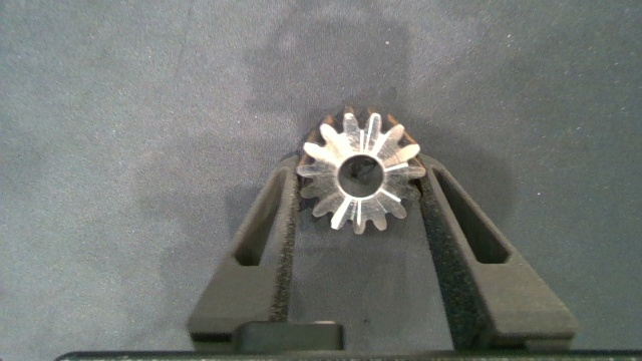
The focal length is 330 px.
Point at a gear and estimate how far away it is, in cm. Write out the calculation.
Pixel: (362, 169)
Edges: (343, 225), (378, 114)
Apparent span = √((378 − 343)² + (225 − 114)²) = 116 px
Physical span ≈ 3.9 cm
Depth = focal length × physical span / apparent span = 330 × 3.9 / 116 = 11.1 cm
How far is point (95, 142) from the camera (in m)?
0.14
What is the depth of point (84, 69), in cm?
12.5
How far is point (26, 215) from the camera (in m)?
0.15
